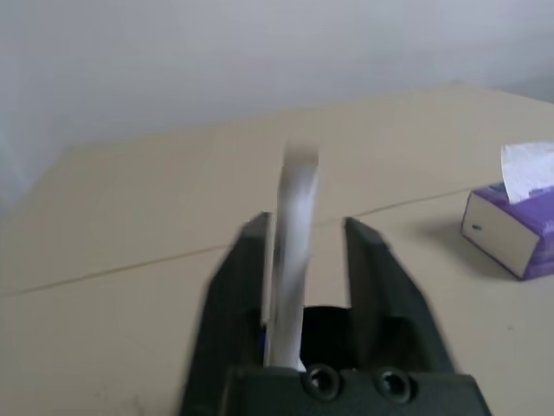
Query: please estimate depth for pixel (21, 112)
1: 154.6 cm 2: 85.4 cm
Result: 2
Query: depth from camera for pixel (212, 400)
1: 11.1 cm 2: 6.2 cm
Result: 2
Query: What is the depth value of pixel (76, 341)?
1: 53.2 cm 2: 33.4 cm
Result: 2
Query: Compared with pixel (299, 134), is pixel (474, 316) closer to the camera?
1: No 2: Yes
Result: 2
